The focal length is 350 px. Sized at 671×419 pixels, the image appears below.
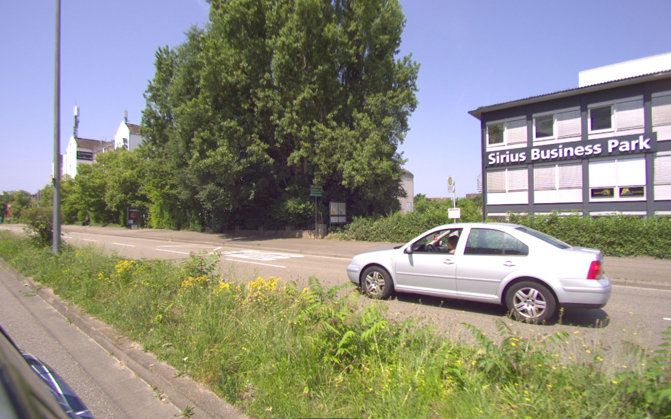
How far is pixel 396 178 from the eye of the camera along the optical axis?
21.1 m

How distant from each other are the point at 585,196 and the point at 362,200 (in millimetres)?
14907

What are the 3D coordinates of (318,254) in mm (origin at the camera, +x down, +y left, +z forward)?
(1870, 475, 14706)

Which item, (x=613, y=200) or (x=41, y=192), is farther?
(x=41, y=192)

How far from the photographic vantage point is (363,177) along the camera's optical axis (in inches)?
741

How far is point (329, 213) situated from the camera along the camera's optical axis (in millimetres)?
21338

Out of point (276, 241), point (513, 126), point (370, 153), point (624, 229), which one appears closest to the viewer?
point (624, 229)

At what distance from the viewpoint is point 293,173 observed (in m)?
25.0

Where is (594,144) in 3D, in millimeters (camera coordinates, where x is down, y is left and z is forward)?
(-4112, -17406, 22932)

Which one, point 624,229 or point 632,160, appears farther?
point 632,160

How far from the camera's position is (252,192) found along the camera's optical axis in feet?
66.6

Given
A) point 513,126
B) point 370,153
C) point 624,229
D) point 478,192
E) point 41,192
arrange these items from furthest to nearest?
point 41,192 > point 478,192 > point 513,126 > point 370,153 > point 624,229

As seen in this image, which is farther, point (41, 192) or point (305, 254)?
point (41, 192)

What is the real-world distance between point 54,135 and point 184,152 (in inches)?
552

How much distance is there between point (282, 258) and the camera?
1371 centimetres

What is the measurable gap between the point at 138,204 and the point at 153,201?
459cm

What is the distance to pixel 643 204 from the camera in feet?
70.4

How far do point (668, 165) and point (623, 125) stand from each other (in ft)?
11.0

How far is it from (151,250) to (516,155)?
24813 millimetres

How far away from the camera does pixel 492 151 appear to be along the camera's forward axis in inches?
1065

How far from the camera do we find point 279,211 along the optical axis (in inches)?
890

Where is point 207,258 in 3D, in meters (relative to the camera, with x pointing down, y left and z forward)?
(1.85, 4.65, 13.18)

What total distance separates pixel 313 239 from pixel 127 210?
107 feet
